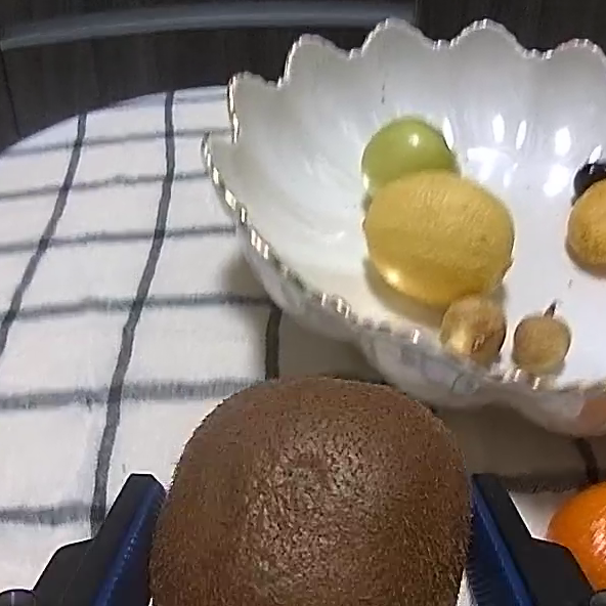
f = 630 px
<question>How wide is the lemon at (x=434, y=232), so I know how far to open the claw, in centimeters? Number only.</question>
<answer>5.8</answer>
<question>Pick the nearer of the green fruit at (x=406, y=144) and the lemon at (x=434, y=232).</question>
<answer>lemon</answer>
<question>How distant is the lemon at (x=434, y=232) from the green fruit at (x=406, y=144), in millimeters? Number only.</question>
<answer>70</answer>
